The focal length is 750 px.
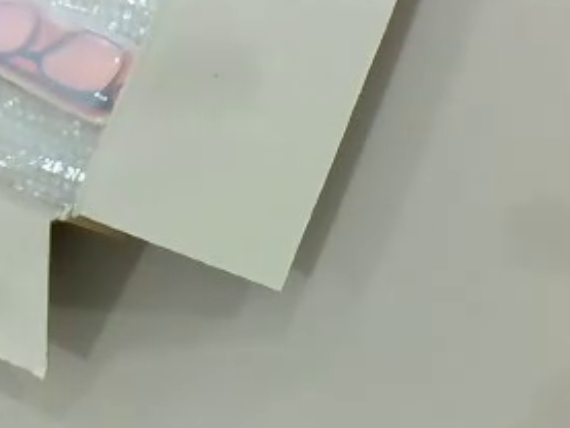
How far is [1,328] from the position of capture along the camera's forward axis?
44.5 cm

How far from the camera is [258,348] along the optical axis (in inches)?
18.67

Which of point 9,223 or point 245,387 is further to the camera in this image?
point 245,387

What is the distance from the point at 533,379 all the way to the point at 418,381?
74mm

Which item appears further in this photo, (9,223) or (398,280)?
(398,280)

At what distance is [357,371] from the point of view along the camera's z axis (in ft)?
1.519

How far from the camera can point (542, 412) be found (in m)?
0.442

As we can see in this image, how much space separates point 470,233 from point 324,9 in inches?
6.58

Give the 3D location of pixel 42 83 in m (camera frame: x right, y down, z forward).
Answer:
(-0.175, -0.097, 0.517)

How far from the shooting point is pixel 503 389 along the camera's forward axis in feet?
1.469

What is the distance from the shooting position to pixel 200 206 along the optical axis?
0.421 m

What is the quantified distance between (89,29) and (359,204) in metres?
0.230

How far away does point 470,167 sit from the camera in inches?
18.53

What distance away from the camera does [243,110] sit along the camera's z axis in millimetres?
427

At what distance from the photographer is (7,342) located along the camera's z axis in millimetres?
448

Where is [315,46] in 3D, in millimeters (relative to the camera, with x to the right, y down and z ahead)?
(18, -101, 439)

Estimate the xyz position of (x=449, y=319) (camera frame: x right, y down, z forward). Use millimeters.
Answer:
(104, 66, 459)

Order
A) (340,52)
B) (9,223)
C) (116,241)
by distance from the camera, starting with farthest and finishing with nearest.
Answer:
(116,241)
(340,52)
(9,223)

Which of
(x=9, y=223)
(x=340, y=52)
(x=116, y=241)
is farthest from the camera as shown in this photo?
(x=116, y=241)

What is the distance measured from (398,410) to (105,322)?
0.666ft

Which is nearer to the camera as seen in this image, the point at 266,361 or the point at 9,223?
the point at 9,223

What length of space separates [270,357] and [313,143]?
0.140 metres

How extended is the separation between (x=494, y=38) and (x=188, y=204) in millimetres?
234
